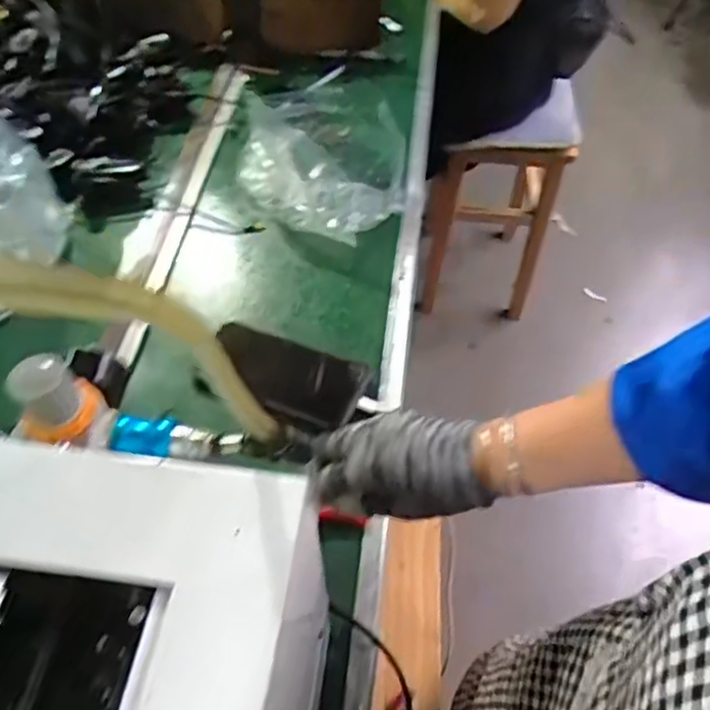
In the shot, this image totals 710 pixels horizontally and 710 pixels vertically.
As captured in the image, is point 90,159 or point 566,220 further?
point 566,220

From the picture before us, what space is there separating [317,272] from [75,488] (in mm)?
487

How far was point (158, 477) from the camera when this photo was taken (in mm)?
301

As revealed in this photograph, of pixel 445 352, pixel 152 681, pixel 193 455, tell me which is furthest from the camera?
pixel 445 352

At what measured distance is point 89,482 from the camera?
0.992 ft

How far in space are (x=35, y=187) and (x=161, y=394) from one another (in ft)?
0.892

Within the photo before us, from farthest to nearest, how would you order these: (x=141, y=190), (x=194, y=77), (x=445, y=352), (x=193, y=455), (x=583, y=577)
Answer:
(x=445, y=352), (x=583, y=577), (x=194, y=77), (x=141, y=190), (x=193, y=455)

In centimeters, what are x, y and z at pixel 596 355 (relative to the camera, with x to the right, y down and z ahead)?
(61.3, 0.1, 167.5)

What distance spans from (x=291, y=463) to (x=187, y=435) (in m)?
0.061

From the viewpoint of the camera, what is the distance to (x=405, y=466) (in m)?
0.441

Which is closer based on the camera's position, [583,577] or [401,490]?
[401,490]

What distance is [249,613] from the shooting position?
0.266m

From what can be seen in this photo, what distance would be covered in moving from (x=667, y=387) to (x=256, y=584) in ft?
0.838

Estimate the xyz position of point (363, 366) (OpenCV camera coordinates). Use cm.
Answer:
(0.8, 1.2, 65.8)

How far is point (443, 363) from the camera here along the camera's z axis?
1716mm

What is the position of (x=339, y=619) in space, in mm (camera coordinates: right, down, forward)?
(-12, 203, 507)

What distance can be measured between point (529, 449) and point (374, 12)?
2.605ft

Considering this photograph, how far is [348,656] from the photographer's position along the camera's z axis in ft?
1.642

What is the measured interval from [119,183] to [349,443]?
512mm

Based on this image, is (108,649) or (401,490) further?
(401,490)

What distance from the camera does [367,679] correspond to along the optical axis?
49.7cm

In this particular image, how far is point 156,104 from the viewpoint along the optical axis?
879mm

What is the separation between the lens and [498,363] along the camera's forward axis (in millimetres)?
1712
